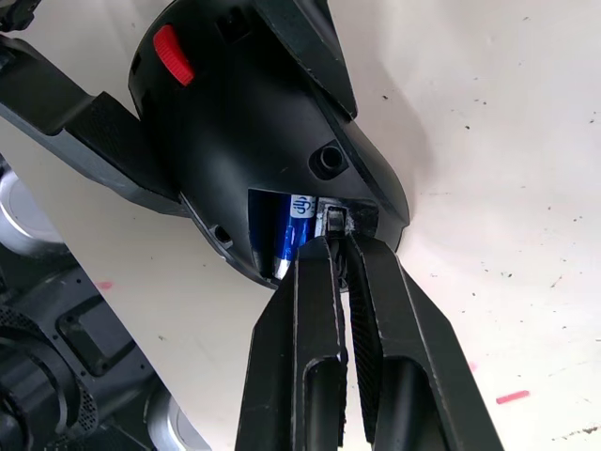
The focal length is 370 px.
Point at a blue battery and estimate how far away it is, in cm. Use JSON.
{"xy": [292, 231], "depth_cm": 10.9}
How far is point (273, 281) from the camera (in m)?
0.116
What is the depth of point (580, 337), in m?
0.116
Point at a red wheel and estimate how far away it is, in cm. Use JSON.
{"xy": [174, 52], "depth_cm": 9.9}
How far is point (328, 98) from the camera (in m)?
0.096
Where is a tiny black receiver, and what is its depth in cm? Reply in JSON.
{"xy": [333, 217], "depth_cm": 10.3}
